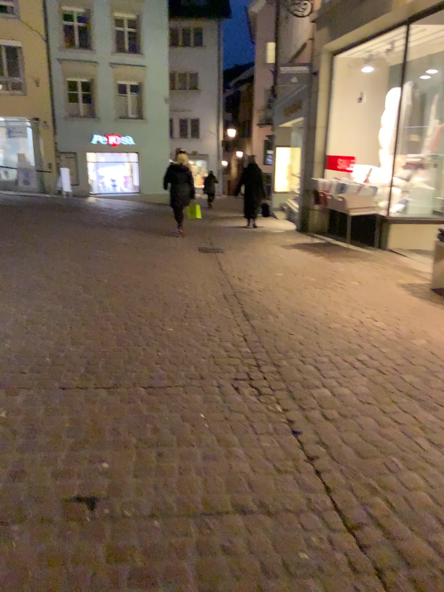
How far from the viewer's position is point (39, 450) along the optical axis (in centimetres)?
213

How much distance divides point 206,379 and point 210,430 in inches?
22.4

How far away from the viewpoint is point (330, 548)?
169cm

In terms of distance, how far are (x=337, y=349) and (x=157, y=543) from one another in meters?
2.10

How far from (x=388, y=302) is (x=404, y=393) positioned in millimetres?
1785

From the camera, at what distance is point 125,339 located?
3.48m

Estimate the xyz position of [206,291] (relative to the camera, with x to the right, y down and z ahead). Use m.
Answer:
(-0.15, 0.02, 4.82)

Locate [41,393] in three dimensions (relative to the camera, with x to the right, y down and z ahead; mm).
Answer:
(-963, 556, 2627)

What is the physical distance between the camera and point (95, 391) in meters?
2.69

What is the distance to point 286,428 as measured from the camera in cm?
245

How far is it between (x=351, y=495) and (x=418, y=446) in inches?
20.5

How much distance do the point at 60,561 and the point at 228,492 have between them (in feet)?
2.19

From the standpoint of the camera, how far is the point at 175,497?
74.6 inches

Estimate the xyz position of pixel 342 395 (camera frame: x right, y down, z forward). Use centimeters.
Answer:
(69, 60, 278)

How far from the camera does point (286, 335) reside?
146 inches

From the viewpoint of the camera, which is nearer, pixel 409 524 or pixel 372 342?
pixel 409 524

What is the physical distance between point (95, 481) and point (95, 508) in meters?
0.16

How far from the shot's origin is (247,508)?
1.86 m

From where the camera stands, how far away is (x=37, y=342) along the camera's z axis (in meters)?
3.31
